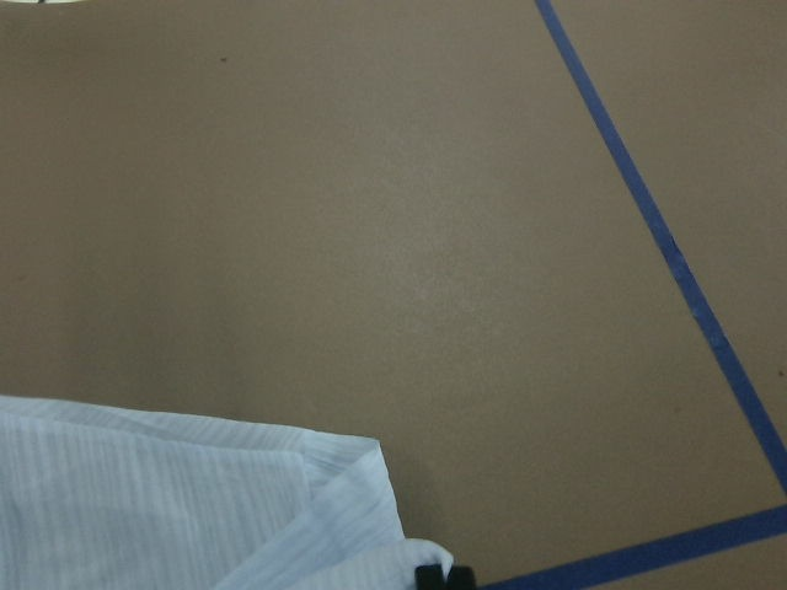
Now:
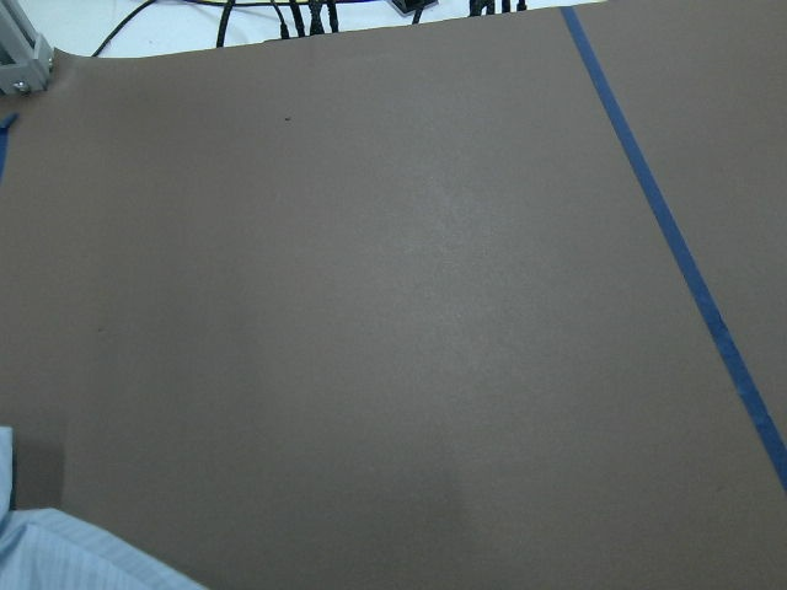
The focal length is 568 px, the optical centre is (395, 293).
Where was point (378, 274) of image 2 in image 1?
[319, 211]
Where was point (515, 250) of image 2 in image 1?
[463, 182]
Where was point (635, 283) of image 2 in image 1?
[586, 211]
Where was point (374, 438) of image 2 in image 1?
[316, 375]
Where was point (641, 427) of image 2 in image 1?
[594, 352]
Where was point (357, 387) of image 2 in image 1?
[297, 326]
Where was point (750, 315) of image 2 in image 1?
[704, 238]
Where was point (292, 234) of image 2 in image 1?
[227, 174]
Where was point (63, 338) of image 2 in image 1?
out of view
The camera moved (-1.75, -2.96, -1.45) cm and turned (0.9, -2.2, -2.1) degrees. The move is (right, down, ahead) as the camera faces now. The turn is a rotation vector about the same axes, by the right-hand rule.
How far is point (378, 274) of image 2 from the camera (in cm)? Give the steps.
In image 1: (319, 211)
Lens distortion: small
Corrected for the turn = (319, 211) rotated by (-0.9, 2.2, 2.1) degrees = (344, 218)
Shift in y = 218 - 274 = -56 px
Pixels from centre = 218 - 293 = -75 px
Depth = (focal length × move down - pixels from centre × move ahead) / shift = (568 × (-2.96) - (-75) × (-1.45)) / (-56) = (-1681.28 - 108.75) / (-56) = -1790.03 / (-56) = 32.0 cm
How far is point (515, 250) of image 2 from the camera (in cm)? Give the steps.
In image 1: (463, 182)
Lens distortion: small
Corrected for the turn = (463, 182) rotated by (-0.9, 2.2, 2.1) degrees = (489, 194)
Shift in y = 194 - 250 = -56 px
Pixels from centre = 194 - 293 = -99 px
Depth = (focal length × move down - pixels from centre × move ahead) / shift = (568 × (-2.96) - (-99) × (-1.45)) / (-56) = (-1681.28 - 143.55) / (-56) = -1824.83 / (-56) = 32.6 cm
